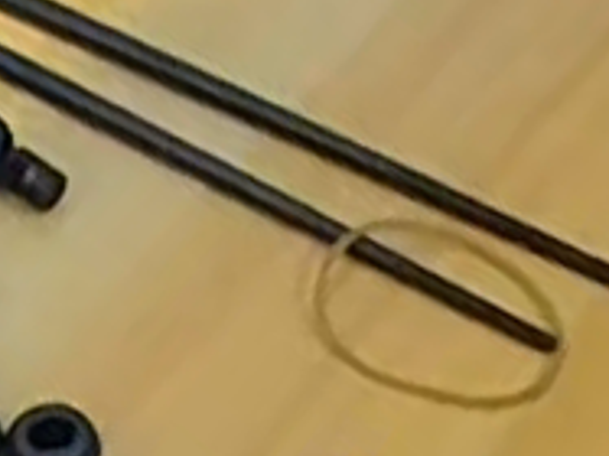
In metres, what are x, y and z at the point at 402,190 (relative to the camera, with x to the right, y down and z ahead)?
(0.021, -0.008, 0.386)

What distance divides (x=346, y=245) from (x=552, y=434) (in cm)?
5.8

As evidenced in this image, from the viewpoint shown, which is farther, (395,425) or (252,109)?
(252,109)

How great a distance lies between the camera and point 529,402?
1.181 feet

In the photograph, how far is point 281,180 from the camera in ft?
1.260

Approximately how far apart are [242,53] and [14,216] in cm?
6.5

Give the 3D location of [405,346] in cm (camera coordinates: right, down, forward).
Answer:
(2.0, 2.4, 36.4)

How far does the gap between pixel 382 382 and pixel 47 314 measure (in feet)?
0.227

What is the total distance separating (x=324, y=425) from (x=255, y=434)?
0.014 meters

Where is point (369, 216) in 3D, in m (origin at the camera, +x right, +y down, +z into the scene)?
(0.014, -0.002, 0.381)

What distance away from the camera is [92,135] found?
0.390 metres

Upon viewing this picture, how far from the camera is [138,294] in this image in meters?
0.369

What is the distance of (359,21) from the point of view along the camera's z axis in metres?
0.414

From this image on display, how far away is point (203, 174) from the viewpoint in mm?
385

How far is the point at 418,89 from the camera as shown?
40.3 centimetres

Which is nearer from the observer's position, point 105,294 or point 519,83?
point 105,294

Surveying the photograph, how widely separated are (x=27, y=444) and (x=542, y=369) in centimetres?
10.5

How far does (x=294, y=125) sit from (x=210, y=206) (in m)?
0.028

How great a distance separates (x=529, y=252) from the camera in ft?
1.251

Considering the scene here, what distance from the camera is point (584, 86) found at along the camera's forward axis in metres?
0.416
